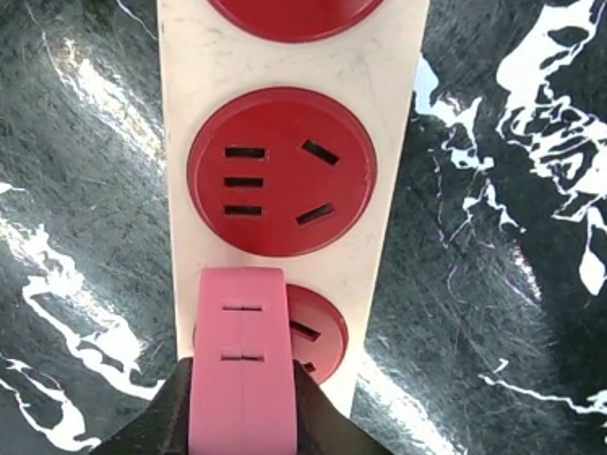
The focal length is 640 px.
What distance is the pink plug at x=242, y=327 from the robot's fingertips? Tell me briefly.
The gap between the jaw tips and the pink plug at x=242, y=327 is about 3.0 cm.
